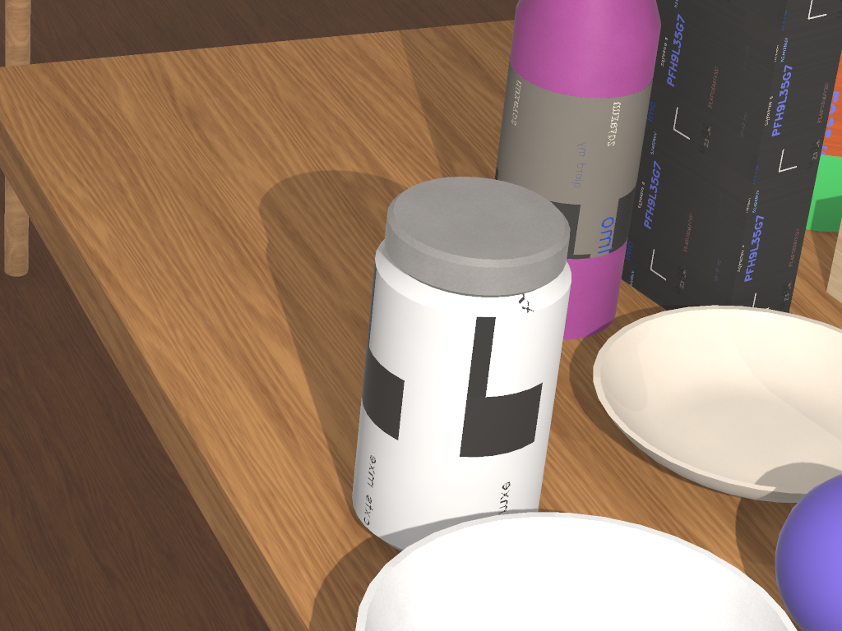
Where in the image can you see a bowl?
(729,397)

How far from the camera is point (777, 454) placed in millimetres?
943

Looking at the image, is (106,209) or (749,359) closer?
(749,359)

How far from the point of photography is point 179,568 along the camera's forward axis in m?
2.36

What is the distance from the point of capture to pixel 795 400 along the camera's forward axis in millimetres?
980

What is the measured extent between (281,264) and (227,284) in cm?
3.2

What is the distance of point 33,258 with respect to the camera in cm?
286.0

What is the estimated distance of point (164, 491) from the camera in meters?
2.47

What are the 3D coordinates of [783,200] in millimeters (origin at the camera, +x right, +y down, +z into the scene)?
(153, -49, 993)

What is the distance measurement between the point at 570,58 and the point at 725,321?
0.448 ft

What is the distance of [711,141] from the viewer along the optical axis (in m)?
0.99

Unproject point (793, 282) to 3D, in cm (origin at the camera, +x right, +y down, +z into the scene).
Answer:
(16.2, -1.4, 102.5)

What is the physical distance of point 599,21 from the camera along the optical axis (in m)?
0.94

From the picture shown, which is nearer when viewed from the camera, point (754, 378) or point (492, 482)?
point (492, 482)

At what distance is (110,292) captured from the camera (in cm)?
101.2

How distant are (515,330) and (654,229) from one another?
0.775 feet

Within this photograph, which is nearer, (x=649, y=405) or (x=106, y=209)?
(x=649, y=405)

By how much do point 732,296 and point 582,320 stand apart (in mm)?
64
